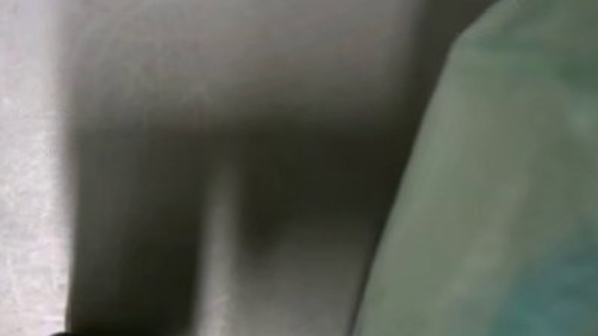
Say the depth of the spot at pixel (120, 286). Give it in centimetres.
9.3 cm

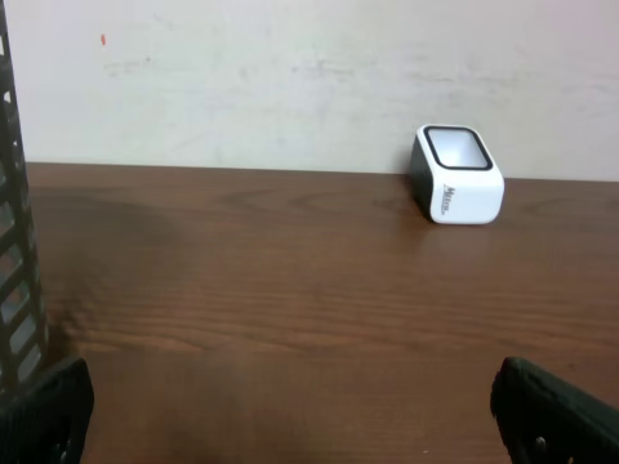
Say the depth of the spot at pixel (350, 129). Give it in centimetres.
60.3 cm

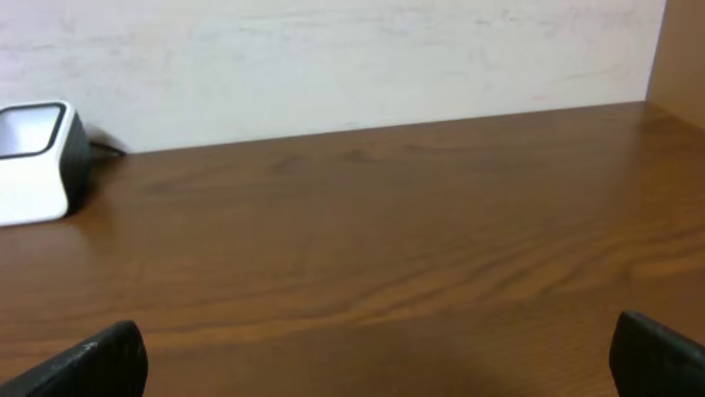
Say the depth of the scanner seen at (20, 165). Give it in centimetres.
43.8 cm

